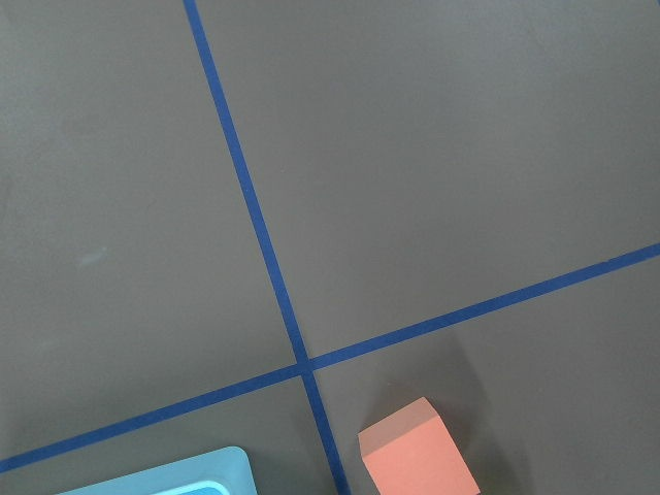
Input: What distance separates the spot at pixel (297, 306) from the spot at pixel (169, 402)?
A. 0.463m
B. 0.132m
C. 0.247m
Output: B.
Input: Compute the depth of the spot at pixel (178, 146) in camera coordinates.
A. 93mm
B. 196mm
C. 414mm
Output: C.
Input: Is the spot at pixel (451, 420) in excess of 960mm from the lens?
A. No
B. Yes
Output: A.
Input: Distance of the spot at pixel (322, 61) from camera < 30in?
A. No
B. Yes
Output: B.
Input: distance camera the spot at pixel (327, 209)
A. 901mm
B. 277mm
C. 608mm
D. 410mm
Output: D.
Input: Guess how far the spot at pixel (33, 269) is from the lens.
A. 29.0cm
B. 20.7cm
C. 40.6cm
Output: C.
